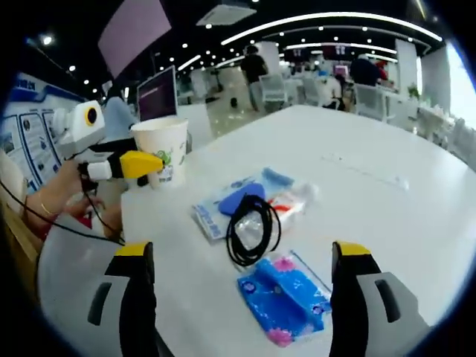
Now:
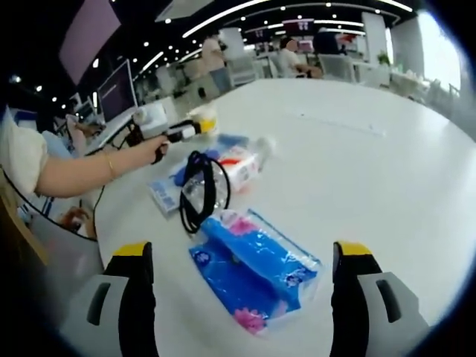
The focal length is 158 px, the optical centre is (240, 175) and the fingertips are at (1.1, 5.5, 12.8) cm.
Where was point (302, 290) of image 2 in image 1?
[324, 316]
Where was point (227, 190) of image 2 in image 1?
[278, 235]
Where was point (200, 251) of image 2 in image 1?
[246, 281]
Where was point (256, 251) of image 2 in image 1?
[294, 286]
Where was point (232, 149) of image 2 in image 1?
[283, 195]
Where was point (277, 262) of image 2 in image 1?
[309, 295]
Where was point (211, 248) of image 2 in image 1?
[257, 280]
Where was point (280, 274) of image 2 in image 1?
[309, 304]
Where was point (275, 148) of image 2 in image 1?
[317, 195]
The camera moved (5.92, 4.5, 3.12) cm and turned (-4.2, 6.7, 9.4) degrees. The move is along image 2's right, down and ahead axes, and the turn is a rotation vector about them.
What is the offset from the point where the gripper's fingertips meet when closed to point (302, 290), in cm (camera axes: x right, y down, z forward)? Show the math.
Match in image 1: (324, 316)
Lens distortion: too large to triangulate
Depth by eye ≈ 12.0 cm
Right of the camera ≈ 6.3 cm
Down from the camera ≈ 11.6 cm
From the fingertips = (right, down, depth) − fingertips = (6.3, 11.6, 12.0) − (1.1, 5.5, 12.8) = (5.2, 6.1, -0.8) cm
If I closed now, would that point be between the fingertips? no
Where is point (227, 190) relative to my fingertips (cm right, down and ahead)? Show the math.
Match in image 1: (278, 235)
Lens distortion: too large to triangulate
Depth by eye ≈ 19.9 cm
Right of the camera = (x − centre x) × depth / focal length = (227 − 240) × 19.9 / 158 = -1.6 cm
Down from the camera = (y − centre y) × depth / focal length = (190 − 175) × 19.9 / 158 = 1.9 cm
From the fingertips = (right, down, depth) − fingertips = (-1.6, 1.9, 19.9) − (1.1, 5.5, 12.8) = (-2.7, -3.6, 7.1) cm
If I closed now, would that point be between the fingertips? no
